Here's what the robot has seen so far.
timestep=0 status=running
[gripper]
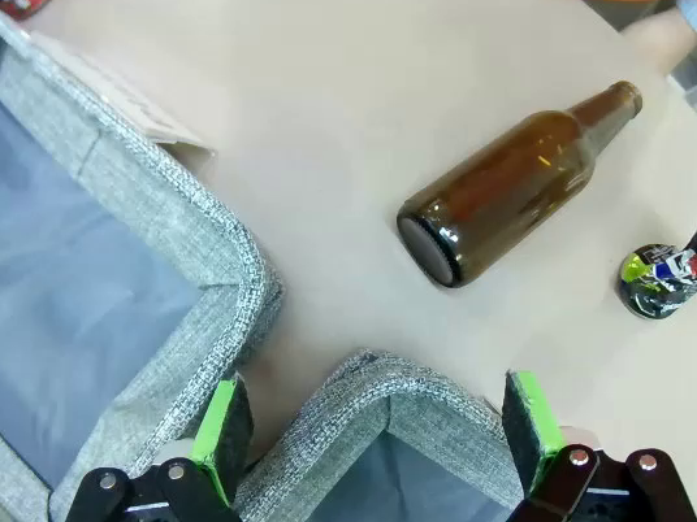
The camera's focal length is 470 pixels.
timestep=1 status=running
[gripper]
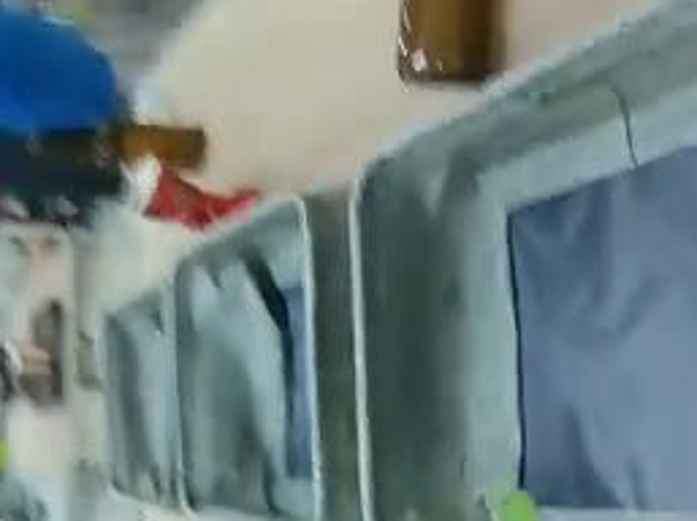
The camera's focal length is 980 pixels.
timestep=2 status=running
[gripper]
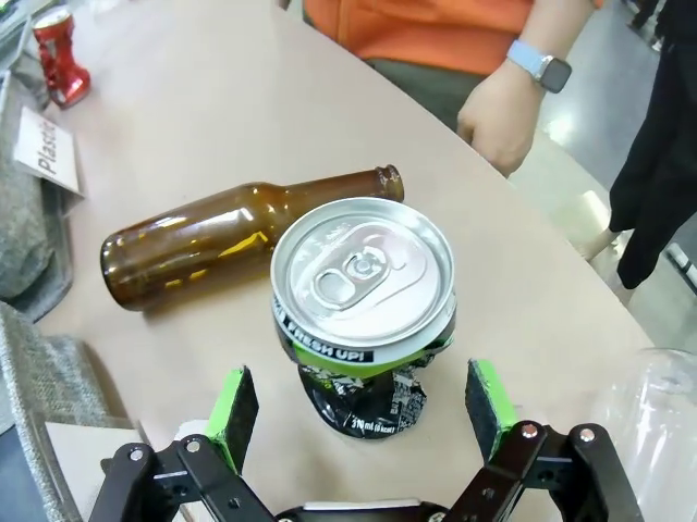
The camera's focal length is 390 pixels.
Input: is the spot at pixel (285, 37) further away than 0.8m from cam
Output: no
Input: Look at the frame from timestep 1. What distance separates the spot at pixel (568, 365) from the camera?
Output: 0.504m
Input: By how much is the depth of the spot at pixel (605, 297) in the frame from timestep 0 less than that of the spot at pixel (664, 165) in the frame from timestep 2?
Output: 0.364m
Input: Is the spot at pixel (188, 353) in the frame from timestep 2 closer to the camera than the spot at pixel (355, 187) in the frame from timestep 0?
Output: yes
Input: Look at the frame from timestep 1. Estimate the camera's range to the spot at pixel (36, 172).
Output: 2.679m
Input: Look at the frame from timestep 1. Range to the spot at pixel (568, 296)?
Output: 0.505m
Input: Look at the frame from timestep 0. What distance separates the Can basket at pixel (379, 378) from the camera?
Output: 0.168m
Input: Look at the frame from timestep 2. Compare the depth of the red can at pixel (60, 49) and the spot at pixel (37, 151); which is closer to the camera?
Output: the spot at pixel (37, 151)
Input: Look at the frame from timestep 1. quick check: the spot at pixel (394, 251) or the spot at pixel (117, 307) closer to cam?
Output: the spot at pixel (394, 251)
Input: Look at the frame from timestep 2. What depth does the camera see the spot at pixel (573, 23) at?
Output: 0.280m
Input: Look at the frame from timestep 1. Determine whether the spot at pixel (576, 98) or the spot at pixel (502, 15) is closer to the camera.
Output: the spot at pixel (576, 98)
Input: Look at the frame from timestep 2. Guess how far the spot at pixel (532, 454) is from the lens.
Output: 0.083m
